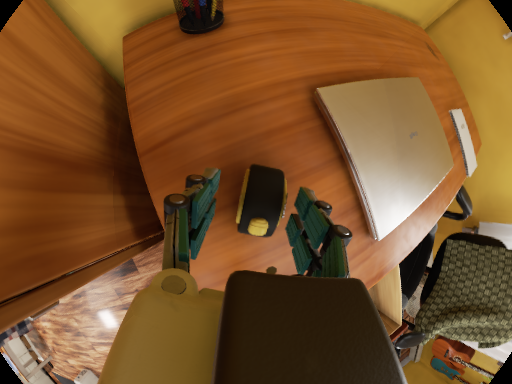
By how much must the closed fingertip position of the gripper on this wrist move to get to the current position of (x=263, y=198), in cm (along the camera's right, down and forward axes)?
(0.6, -1.1, -0.3)

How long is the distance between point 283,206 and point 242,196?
36mm

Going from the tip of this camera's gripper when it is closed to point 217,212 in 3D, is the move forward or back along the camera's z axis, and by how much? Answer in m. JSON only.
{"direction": "forward", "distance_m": 0.058}

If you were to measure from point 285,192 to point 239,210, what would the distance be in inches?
1.66

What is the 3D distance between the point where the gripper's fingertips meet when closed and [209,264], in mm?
106

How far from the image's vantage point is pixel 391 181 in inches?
8.26

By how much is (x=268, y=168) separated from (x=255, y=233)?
59mm

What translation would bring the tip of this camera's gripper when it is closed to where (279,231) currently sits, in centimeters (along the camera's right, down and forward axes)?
(2.9, 3.2, 6.4)

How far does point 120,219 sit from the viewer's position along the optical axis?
217mm

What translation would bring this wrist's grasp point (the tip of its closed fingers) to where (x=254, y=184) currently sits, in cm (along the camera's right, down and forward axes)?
(-0.1, -2.2, -0.1)

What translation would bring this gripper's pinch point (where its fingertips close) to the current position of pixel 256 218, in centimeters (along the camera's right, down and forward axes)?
(0.1, 0.6, -0.4)

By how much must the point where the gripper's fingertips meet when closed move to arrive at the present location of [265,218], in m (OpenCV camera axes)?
(0.008, 0.006, -0.002)

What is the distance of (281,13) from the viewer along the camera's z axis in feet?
0.761

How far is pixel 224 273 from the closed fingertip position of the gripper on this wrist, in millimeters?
107

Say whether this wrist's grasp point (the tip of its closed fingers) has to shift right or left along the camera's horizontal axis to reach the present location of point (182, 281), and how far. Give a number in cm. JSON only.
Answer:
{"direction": "left", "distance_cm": 2.2}

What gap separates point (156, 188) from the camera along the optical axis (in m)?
0.200

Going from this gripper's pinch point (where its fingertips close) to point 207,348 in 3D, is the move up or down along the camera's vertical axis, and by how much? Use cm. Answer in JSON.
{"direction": "down", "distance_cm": 2.0}

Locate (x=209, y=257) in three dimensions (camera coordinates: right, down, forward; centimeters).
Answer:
(-5.6, 7.9, 20.4)

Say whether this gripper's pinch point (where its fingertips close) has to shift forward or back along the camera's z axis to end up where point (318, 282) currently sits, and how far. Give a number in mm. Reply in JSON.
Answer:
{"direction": "back", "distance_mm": 117}

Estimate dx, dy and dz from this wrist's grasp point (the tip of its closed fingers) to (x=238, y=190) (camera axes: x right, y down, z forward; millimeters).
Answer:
(-20, -18, 62)
